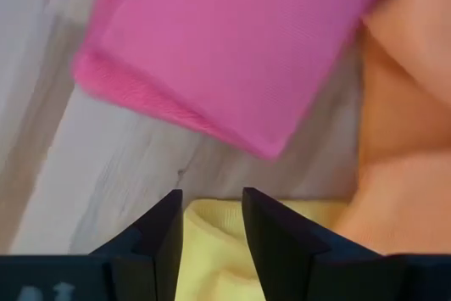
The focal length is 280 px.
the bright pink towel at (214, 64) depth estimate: 0.181 metres
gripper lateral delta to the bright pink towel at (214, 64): 0.008 metres right
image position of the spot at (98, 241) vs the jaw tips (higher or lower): lower
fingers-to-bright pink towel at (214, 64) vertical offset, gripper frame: 0.049 metres up
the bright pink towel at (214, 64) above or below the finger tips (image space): above
